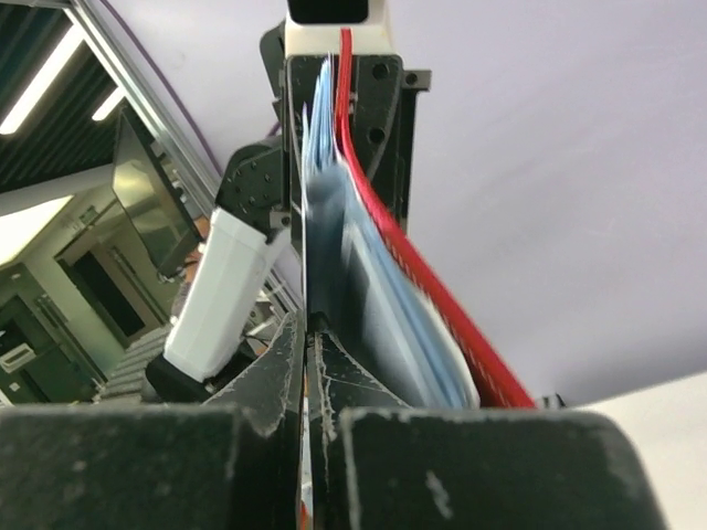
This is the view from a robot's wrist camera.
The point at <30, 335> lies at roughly 432.4 centimeters from the camera.
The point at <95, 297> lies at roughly 461.9 centimeters from the camera.
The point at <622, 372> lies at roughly 68.8 centimeters from the camera.
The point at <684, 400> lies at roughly 59.3 centimeters from the camera.
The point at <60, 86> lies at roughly 303.8 centimeters from the camera.
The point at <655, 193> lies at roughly 59.3 centimeters from the camera.
